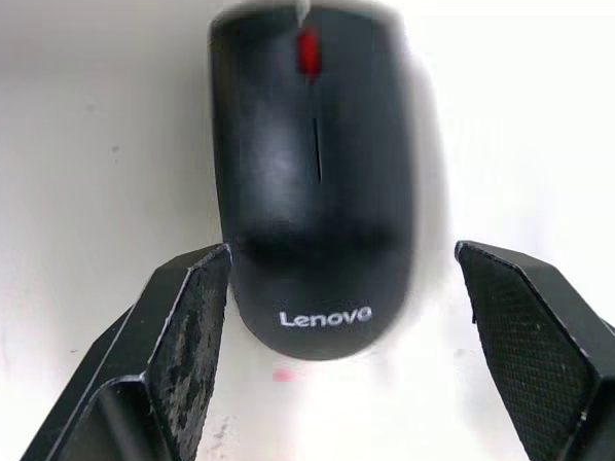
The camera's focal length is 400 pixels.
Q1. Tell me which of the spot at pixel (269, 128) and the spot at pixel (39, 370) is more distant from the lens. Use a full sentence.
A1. Given the spot at pixel (269, 128) and the spot at pixel (39, 370), the farther one from the lens is the spot at pixel (39, 370).

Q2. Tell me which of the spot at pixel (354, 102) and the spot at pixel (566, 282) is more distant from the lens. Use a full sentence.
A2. Given the spot at pixel (354, 102) and the spot at pixel (566, 282), the farther one from the lens is the spot at pixel (354, 102).

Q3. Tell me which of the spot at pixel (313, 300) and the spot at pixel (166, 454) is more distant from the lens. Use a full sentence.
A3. Given the spot at pixel (313, 300) and the spot at pixel (166, 454), the farther one from the lens is the spot at pixel (313, 300).

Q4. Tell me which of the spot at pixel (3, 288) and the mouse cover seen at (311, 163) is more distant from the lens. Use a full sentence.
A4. Given the spot at pixel (3, 288) and the mouse cover seen at (311, 163), the farther one from the lens is the spot at pixel (3, 288).

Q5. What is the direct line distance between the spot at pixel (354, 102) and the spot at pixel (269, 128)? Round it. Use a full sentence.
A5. Measured point to point, the spot at pixel (354, 102) and the spot at pixel (269, 128) are 1 inch apart.

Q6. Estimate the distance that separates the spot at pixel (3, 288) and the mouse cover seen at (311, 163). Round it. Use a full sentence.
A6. As the crow flies, the spot at pixel (3, 288) to the mouse cover seen at (311, 163) is 4 inches.

